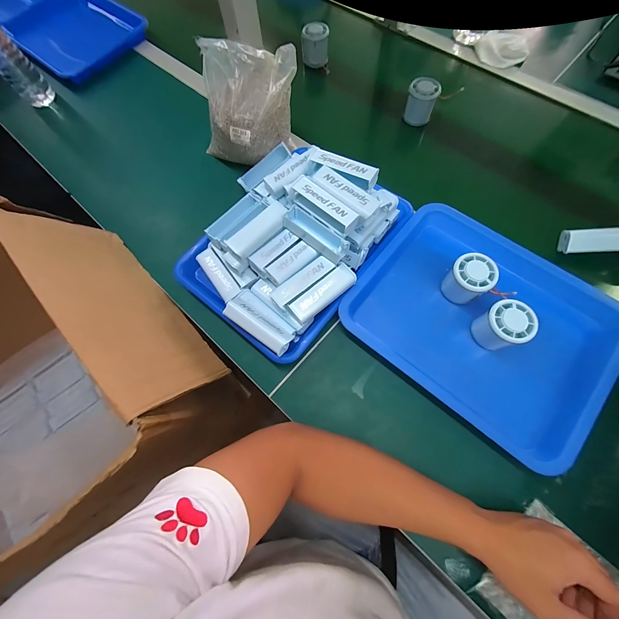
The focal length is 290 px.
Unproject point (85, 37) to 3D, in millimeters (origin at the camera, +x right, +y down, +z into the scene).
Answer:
(-565, -685, 723)

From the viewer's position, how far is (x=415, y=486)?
0.333 m

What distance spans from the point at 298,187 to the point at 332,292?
0.152 m

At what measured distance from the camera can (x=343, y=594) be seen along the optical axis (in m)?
0.297

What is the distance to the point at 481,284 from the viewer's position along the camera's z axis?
0.384 m

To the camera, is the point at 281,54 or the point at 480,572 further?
the point at 281,54

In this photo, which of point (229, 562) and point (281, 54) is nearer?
point (229, 562)

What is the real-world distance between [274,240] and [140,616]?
382 mm

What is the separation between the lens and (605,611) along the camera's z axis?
0.274m

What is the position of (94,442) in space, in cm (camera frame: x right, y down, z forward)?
(-26.7, 16.5, 35.6)

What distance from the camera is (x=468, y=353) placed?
43.6cm

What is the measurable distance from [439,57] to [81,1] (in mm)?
974

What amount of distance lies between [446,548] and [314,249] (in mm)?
410

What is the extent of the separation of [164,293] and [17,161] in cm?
73.4

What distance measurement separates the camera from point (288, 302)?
39.3 centimetres

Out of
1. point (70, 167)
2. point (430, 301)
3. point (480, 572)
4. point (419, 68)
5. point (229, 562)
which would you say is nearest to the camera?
point (229, 562)

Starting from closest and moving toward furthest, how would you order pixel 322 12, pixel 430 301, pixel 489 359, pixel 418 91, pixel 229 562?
pixel 229 562 < pixel 489 359 < pixel 430 301 < pixel 418 91 < pixel 322 12

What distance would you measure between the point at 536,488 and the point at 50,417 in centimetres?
84.8

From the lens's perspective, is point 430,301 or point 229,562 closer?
point 229,562

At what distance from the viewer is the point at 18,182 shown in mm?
779

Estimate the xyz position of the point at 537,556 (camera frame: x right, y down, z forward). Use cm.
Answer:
(22.0, 23.8, 27.7)

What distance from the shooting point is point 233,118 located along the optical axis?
460 millimetres

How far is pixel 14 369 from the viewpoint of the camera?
2.012ft
